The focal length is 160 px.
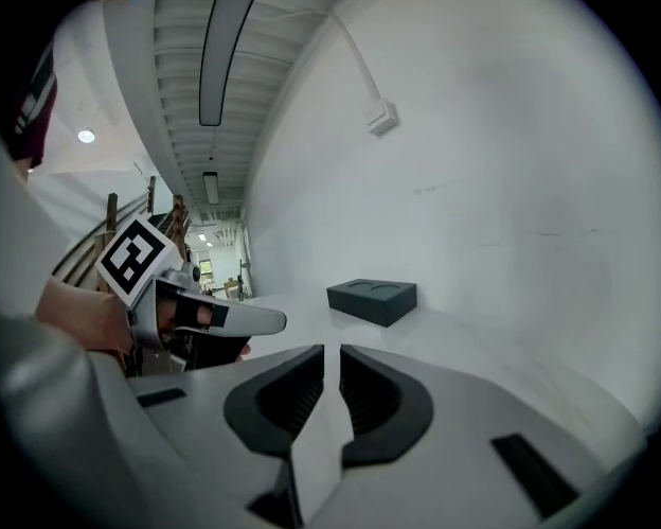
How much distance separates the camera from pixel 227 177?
2379mm

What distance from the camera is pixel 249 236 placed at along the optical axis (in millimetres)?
2674

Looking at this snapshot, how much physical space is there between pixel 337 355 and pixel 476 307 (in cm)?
32.8

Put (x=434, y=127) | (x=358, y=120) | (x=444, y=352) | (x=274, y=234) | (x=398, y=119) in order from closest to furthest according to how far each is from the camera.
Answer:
(x=444, y=352) < (x=434, y=127) < (x=398, y=119) < (x=358, y=120) < (x=274, y=234)

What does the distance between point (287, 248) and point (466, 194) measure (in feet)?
3.634

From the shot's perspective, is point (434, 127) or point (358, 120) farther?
point (358, 120)

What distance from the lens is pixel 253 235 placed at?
7.553 feet

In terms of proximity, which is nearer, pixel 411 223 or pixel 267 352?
pixel 267 352

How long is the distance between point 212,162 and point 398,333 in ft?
9.910

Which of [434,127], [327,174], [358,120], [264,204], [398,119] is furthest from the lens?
[264,204]

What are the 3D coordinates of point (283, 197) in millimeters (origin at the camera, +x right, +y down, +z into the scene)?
(-353, -501, 1121)

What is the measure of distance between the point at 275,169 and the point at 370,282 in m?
1.241

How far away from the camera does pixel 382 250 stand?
1.624 ft

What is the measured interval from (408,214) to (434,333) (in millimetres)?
304

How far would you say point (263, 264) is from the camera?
199.4cm

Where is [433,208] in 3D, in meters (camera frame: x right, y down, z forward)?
(0.255, -0.138, 0.343)

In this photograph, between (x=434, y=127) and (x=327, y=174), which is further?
(x=327, y=174)

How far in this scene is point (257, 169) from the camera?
5.665 feet

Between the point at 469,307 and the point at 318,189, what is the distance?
0.748m

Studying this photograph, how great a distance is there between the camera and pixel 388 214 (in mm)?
457

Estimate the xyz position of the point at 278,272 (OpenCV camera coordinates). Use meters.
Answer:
(-0.500, 0.082, 1.484)

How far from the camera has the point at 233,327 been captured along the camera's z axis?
0.401 ft

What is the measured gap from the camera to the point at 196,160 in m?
1.678
